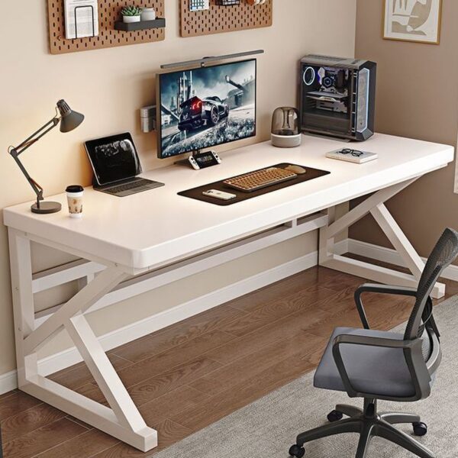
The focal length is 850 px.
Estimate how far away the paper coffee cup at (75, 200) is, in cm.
307.8
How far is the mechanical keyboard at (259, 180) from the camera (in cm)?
354.5
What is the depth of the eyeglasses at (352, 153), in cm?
394.1
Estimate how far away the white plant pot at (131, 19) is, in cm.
340.2
